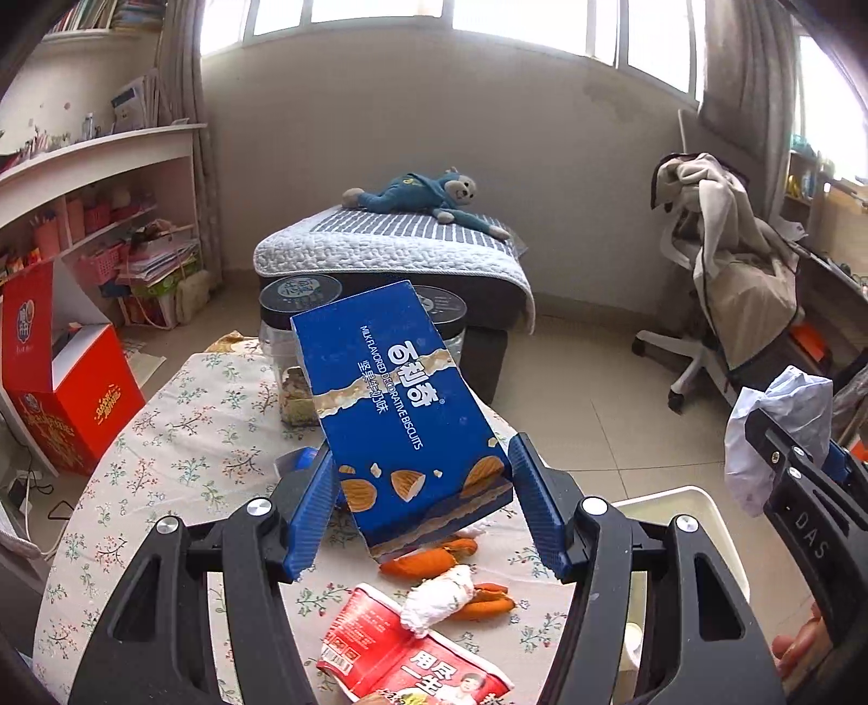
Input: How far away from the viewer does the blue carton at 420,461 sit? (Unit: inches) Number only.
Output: 4.1
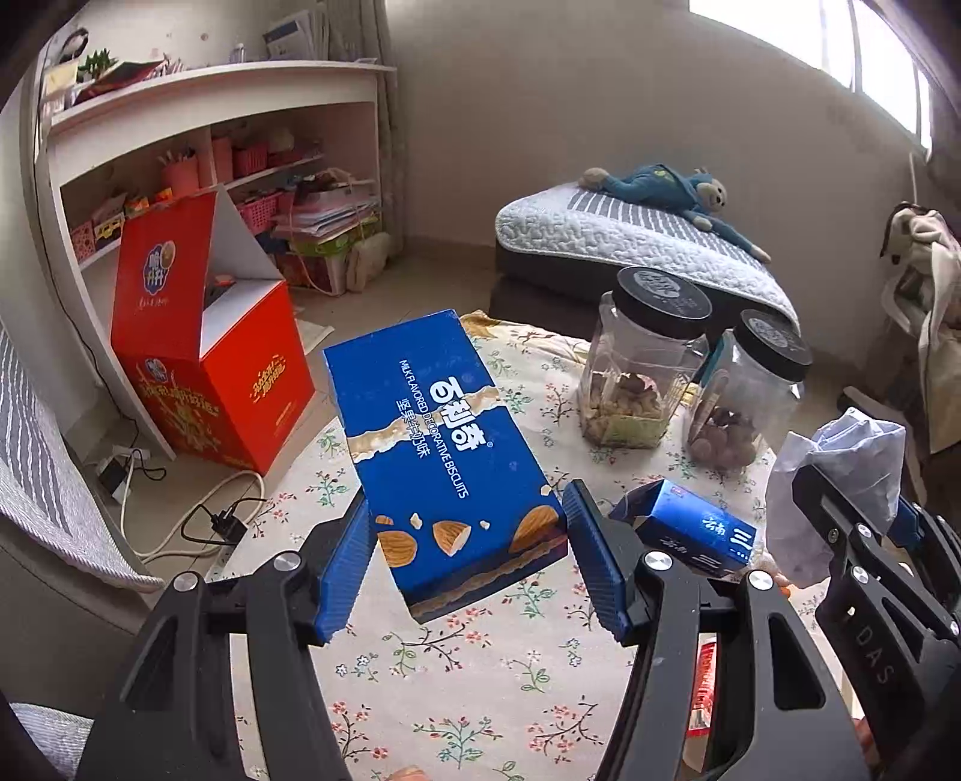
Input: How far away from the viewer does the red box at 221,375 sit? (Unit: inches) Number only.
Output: 18.9
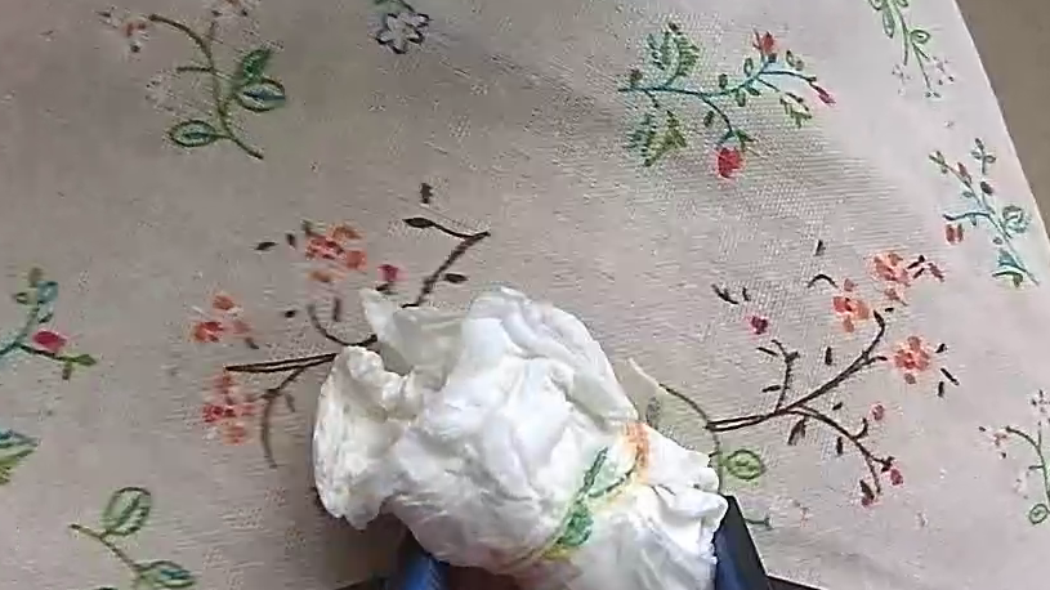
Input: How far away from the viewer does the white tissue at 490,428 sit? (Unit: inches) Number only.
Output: 3.9
